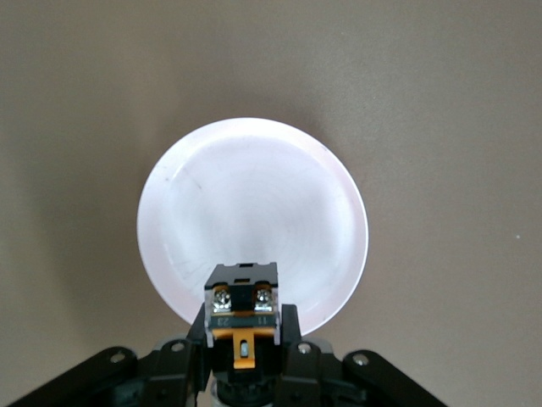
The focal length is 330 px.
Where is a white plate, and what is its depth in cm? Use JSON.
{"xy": [246, 190], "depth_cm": 26.6}
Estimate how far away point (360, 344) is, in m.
0.282
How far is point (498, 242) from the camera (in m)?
0.253
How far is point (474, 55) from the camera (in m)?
0.232
